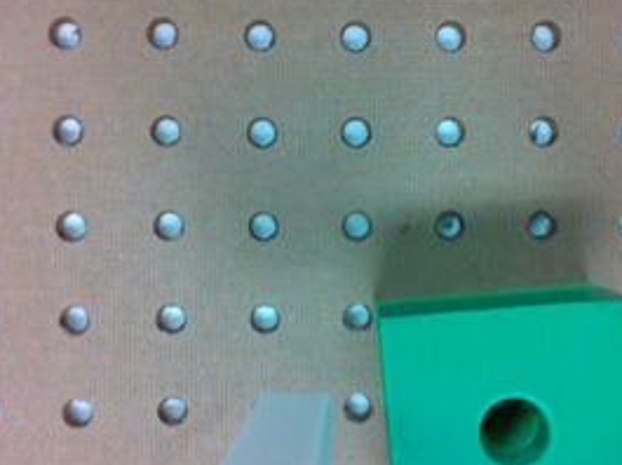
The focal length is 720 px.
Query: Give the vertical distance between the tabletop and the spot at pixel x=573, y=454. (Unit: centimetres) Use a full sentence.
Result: Relative to the tabletop, the height of the spot at pixel x=573, y=454 is 3.1 cm.
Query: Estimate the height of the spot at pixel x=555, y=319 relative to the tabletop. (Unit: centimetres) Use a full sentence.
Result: Measured up from the tabletop, the spot at pixel x=555, y=319 is at 3.1 cm.
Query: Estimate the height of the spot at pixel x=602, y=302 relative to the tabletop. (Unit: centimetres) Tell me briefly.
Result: The spot at pixel x=602, y=302 is 3.1 cm above the tabletop.
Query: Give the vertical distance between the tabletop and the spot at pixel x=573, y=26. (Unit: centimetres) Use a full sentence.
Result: Measured up from the tabletop, the spot at pixel x=573, y=26 is at 0.0 cm.
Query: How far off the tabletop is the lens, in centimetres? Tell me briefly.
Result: The lens's height over the tabletop is 19.5 cm.
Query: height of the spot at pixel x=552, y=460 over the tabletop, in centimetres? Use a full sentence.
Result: Measured up from the tabletop, the spot at pixel x=552, y=460 is at 3.1 cm.
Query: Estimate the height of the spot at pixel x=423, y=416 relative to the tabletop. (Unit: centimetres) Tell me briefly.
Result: The spot at pixel x=423, y=416 is 3.1 cm above the tabletop.
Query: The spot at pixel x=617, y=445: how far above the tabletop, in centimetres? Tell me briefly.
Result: The spot at pixel x=617, y=445 is 3.1 cm above the tabletop.
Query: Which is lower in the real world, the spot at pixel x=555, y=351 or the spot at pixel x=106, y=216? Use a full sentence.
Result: Of the spot at pixel x=555, y=351 and the spot at pixel x=106, y=216, the spot at pixel x=106, y=216 is lower.
